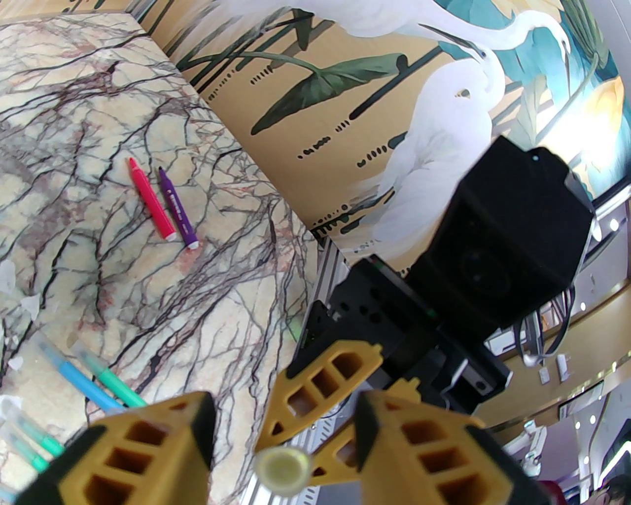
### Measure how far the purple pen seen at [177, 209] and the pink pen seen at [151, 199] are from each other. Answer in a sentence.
The purple pen seen at [177, 209] and the pink pen seen at [151, 199] are 4.1 centimetres apart.

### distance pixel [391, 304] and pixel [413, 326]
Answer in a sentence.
The vector from pixel [391, 304] to pixel [413, 326] has a length of 1.4 centimetres.

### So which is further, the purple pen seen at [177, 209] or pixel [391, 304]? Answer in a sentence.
Of the purple pen seen at [177, 209] and pixel [391, 304], the one sitting further away is the purple pen seen at [177, 209].

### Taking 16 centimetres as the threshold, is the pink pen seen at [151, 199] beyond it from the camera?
Yes.

